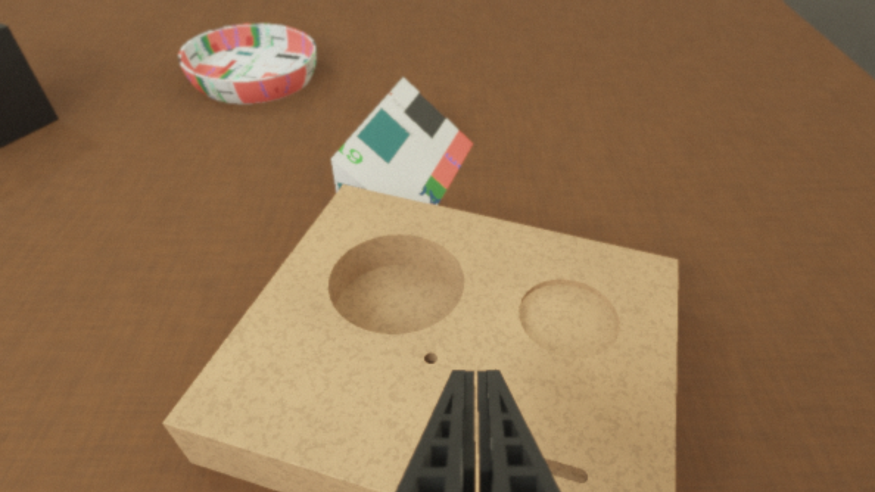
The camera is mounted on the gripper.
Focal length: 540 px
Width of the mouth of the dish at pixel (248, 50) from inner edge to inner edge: 8.7 cm
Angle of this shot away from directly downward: 46 deg
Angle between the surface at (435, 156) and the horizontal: 37 deg
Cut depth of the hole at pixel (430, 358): 0.5 cm
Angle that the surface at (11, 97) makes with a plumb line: 0 deg
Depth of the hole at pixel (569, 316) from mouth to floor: 0.3 cm
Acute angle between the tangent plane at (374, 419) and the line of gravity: 90 deg
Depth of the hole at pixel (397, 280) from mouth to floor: 1.9 cm
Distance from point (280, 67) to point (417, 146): 15.5 cm
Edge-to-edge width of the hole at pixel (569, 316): 3.9 cm
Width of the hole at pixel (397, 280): 5.4 cm
